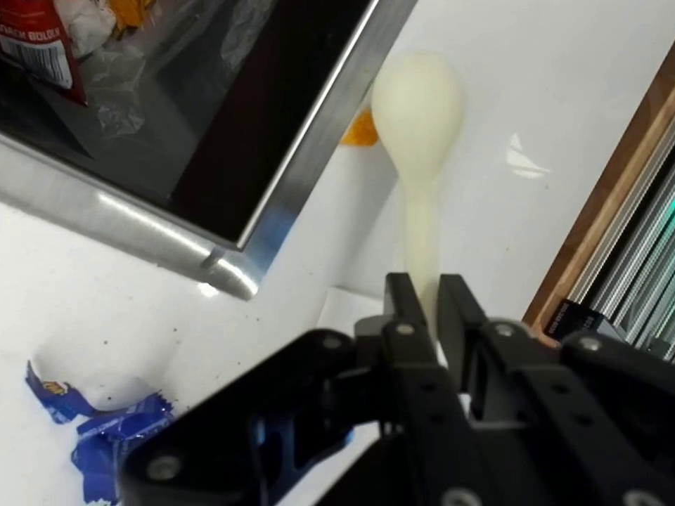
- How far is the blue wrapper at (121,428) from the pale cream spoon at (418,106)? Roughly is fine.
- Roughly 16 centimetres in a straight line.
- I need to know: is the pale cream spoon at (418,106) over 29 centimetres from the camera?
- No.
- How far does the camera sit from the red snack packet at (41,48)? Roughly is fine.
- About 37 centimetres from the camera.
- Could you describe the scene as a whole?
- A black mechanical gripper extends over a white surface and grasps a pale, cream-coloured utensil. A dark container with a metallic rim holds some packaging at the upper left, and crumpled blue wrapping lies at the lower left. A wooden edge with shiny, ribbed material beside it is visible on the right.
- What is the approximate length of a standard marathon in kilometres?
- About 42.2 kilometres
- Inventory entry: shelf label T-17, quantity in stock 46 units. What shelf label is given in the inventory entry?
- T-17
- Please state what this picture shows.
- The picture shows a black gripper holding a pale spoon above a white surface, with crumpled wrappers and a metal-rimmed container nearby.
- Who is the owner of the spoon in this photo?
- The photo does not show who owns the spoon, so I cannot tell.
